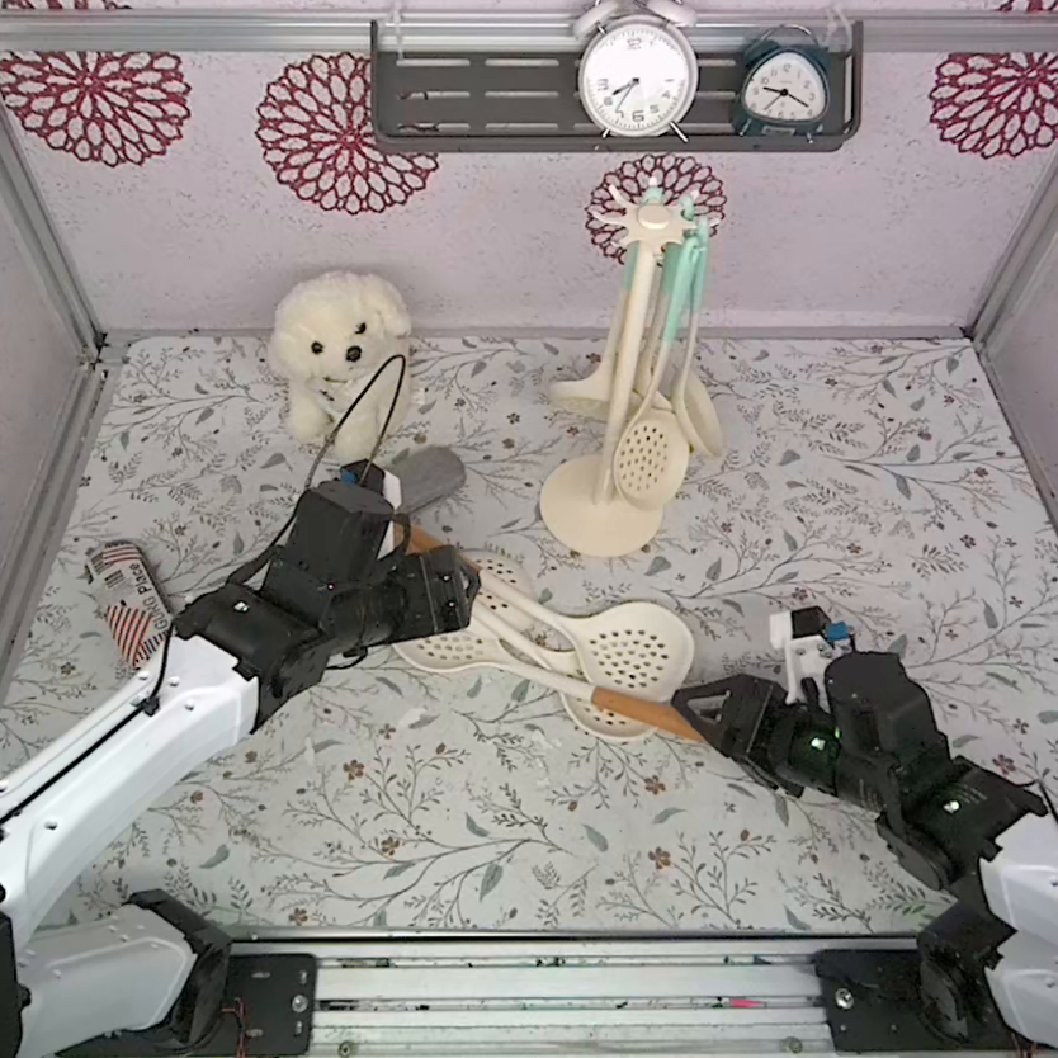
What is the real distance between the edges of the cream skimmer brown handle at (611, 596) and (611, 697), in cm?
9.6
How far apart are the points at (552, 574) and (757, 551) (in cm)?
22.8
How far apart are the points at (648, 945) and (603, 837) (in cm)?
9.3
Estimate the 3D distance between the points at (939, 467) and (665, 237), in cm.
56.3
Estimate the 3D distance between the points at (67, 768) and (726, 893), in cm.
58.3
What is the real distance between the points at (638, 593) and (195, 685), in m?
0.566
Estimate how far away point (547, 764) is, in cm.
88.5
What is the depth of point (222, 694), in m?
0.542
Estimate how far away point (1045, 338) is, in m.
1.177
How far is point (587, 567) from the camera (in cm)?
101.9
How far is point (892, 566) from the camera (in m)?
1.020
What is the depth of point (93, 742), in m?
0.493
